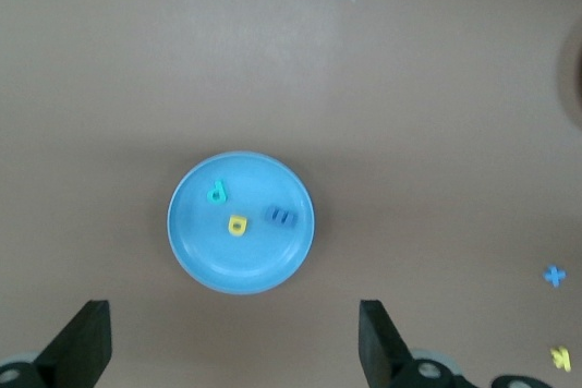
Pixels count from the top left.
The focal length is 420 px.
### What's the forward offset of the blue plate at pixel (196, 244) from the fingertips along the tool axis in inches?
16.3 inches

### Relative to my fingertips, how far to the side is the blue plate at pixel (196, 244) in inches?
left by 3.2 inches

